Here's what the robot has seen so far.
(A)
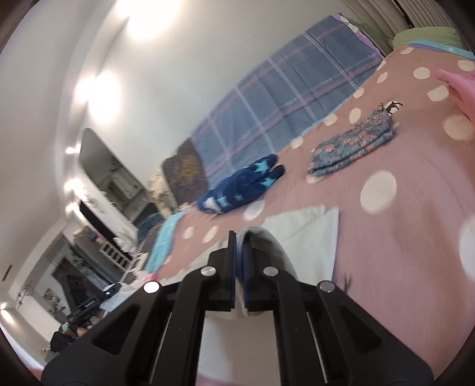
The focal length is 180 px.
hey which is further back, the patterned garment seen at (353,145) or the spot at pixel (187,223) The spot at pixel (187,223)
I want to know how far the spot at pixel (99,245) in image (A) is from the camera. 340.4 cm
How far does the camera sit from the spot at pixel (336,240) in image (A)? 22.7 cm
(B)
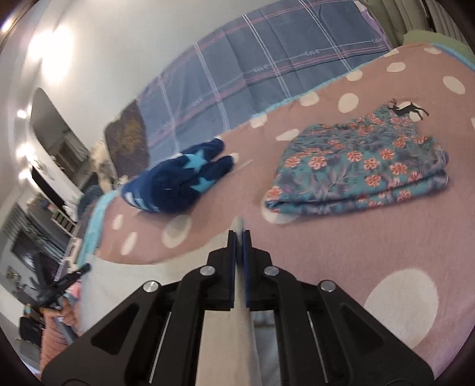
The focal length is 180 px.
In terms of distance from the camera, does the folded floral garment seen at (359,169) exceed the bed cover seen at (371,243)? Yes
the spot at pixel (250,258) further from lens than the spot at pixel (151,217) No
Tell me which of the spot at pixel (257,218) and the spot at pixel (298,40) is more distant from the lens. The spot at pixel (298,40)
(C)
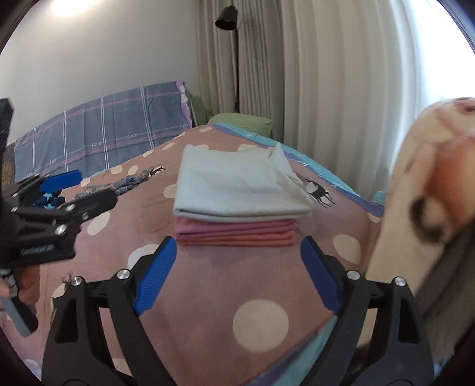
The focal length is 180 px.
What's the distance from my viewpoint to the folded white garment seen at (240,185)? 28.3 cm
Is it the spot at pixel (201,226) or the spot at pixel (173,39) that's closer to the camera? The spot at pixel (201,226)
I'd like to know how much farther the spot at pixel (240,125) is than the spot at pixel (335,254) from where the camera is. 62.6 cm
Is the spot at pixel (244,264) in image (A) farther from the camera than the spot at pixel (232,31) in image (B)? No
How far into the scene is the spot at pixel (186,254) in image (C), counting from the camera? 24.2 cm
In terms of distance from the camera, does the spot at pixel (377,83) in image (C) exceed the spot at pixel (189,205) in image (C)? Yes
